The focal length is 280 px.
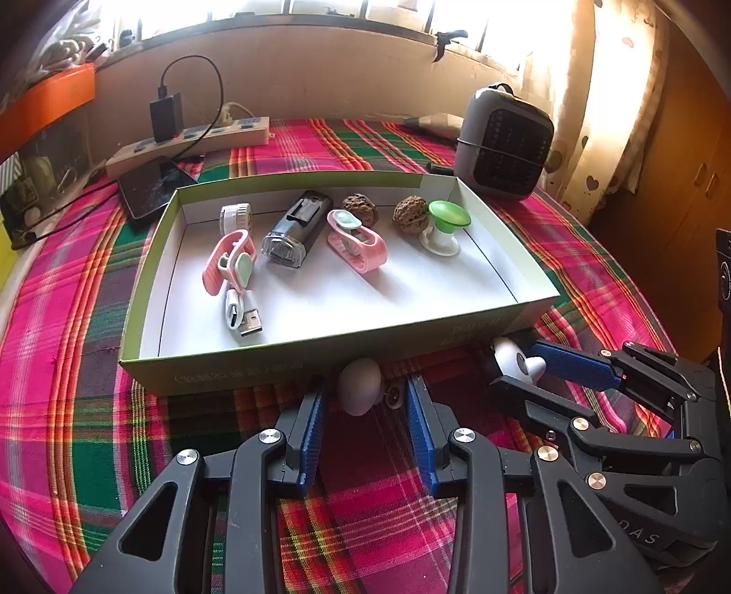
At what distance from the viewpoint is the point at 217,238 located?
0.18 m

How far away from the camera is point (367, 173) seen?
0.676 ft

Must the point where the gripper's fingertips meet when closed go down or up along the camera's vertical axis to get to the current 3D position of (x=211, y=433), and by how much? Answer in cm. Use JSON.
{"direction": "down", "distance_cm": 2.1}

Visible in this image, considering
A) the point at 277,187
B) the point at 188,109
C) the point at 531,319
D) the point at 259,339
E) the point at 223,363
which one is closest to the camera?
the point at 223,363

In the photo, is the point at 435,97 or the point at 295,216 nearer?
the point at 295,216

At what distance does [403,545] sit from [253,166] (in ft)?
1.11

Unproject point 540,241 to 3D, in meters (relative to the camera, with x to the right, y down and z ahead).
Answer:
(0.196, -0.078, 0.266)

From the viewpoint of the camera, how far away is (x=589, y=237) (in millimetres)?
321

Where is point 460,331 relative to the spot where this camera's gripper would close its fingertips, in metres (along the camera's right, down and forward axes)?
(0.048, -0.024, 0.007)

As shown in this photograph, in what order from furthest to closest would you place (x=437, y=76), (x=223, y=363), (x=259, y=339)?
(x=437, y=76), (x=259, y=339), (x=223, y=363)

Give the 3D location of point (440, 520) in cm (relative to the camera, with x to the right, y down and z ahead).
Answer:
(3.4, 9.4, 9.7)

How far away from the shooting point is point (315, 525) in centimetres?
9.1

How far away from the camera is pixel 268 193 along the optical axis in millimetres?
190

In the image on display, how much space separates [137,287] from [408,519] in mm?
166

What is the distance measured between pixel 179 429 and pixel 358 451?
86mm

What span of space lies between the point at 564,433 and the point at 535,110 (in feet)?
1.06

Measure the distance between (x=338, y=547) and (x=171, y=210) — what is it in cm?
21.9

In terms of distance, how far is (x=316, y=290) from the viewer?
0.17m

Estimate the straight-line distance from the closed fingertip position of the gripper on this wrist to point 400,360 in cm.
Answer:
2.5

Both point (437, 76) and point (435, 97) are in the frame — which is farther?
point (435, 97)

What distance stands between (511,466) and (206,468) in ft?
0.29

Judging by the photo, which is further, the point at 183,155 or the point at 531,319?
the point at 183,155

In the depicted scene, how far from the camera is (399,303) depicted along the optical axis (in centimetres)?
17.0

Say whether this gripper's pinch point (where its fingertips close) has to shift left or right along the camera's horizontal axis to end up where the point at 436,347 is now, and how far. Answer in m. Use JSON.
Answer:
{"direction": "right", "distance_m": 0.038}

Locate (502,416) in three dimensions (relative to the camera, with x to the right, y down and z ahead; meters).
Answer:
(0.075, 0.058, 0.134)

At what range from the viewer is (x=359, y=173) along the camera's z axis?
8.04 inches

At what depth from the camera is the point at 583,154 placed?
56.5 centimetres
